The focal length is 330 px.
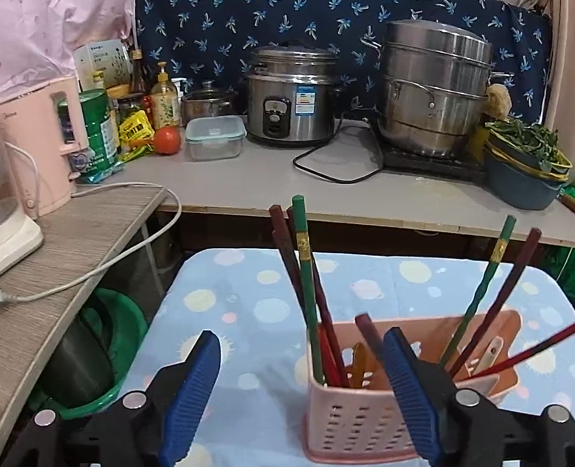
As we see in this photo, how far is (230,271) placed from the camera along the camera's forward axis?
50.9 centimetres

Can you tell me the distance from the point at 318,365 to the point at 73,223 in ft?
1.625

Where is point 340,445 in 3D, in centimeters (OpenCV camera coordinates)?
(4.5, 18.3, 24.1)

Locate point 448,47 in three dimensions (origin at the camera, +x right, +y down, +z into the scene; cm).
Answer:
(34.3, -41.0, 57.2)

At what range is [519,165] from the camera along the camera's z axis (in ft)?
1.916

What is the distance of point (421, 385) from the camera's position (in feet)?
0.256

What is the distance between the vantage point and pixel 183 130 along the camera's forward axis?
960 mm

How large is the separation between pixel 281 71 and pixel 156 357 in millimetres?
682

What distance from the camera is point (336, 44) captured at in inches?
36.19

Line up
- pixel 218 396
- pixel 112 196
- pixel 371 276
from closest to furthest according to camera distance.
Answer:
1. pixel 218 396
2. pixel 371 276
3. pixel 112 196

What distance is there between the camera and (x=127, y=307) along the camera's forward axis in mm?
647

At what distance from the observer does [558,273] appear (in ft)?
2.401

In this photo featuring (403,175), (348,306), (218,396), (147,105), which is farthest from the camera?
(147,105)

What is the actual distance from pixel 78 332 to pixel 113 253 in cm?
20.9

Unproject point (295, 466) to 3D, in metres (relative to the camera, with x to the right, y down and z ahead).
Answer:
(0.006, 0.223, 0.258)

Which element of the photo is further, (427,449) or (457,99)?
(457,99)

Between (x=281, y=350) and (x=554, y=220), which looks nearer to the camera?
(x=281, y=350)

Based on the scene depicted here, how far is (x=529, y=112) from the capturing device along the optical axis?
0.813 m

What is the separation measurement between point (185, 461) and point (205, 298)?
0.238 metres

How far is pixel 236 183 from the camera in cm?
67.4

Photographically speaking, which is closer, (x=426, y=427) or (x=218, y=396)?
(x=426, y=427)

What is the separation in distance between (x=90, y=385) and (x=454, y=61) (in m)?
1.007

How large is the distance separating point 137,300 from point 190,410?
728 mm
